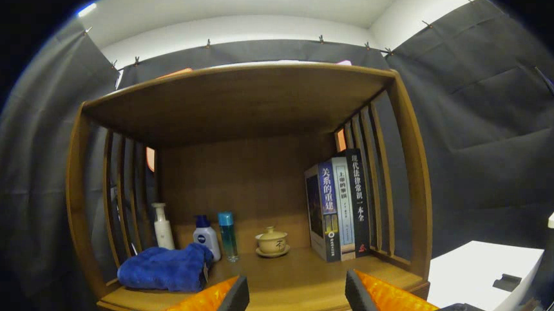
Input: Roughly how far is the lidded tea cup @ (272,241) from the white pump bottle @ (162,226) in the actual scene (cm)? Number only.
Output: 26.7
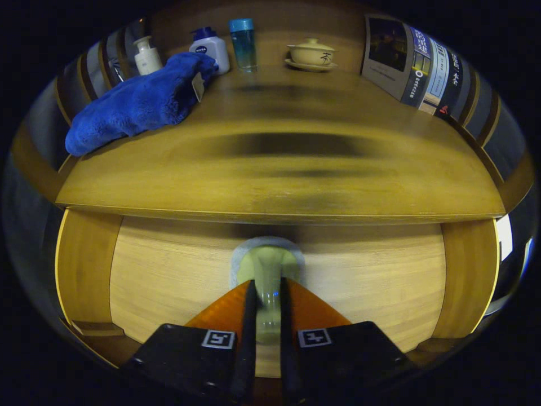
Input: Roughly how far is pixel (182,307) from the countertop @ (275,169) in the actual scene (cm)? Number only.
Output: 18.3
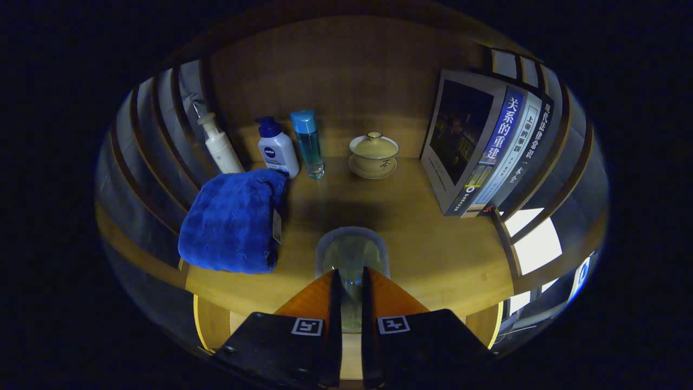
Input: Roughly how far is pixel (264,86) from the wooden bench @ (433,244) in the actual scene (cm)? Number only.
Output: 37.7
